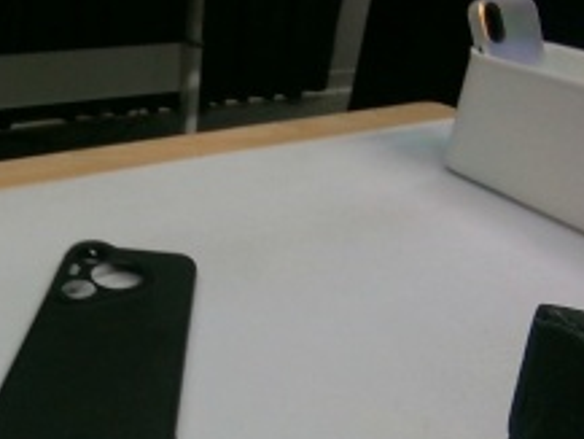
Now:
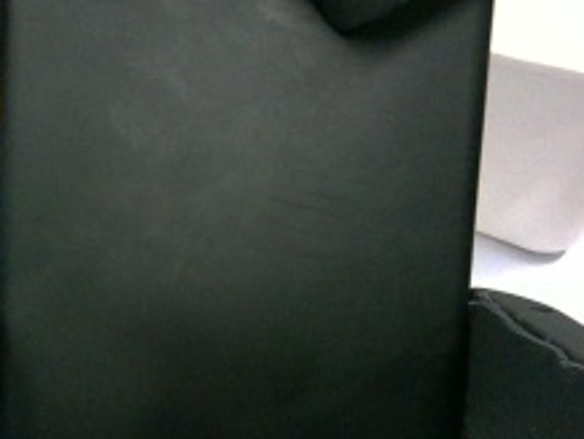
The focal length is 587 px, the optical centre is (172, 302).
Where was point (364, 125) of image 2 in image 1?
out of view
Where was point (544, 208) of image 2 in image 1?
out of view
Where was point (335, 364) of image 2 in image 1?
out of view
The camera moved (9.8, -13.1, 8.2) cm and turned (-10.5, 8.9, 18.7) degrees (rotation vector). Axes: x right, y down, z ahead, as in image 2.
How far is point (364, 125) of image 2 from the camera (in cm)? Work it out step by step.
Same point in image 1: out of view, so can't triangulate
Estimated depth ≈ 8.7 cm
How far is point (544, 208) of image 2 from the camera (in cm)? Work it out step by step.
Same point in image 1: out of view, so can't triangulate
Estimated depth ≈ 26.1 cm
